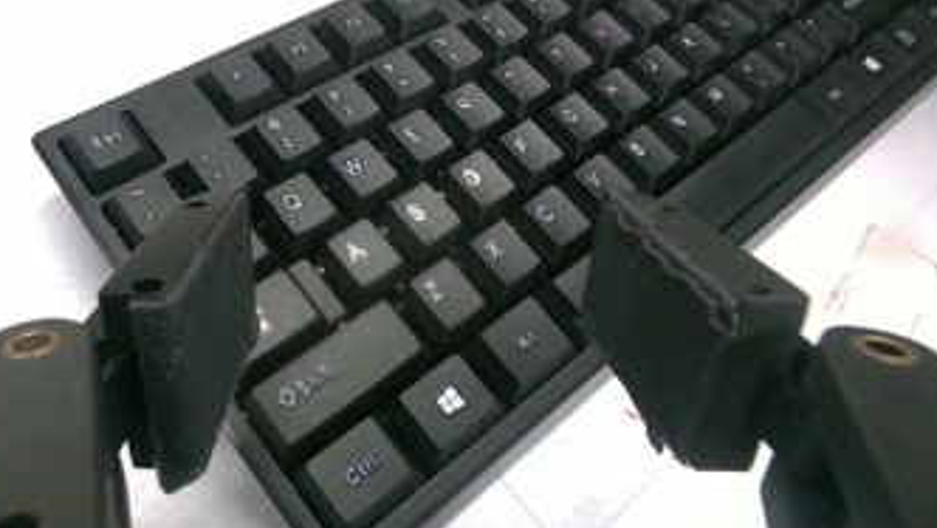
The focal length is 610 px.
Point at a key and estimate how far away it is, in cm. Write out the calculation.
Position in the image: (309, 402)
Opposite edges: (260, 436), (407, 331)
Apparent size = √((407 - 260)² + (436 - 331)²) = 181 px
Actual size ≈ 3.8 cm
Depth = focal length × actual size / apparent size = 610 × 3.8 / 181 = 12.8 cm
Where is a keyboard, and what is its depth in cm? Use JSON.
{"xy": [424, 122], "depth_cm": 16.1}
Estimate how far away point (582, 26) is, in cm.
18.5
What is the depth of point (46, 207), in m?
0.16
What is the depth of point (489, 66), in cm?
17.9
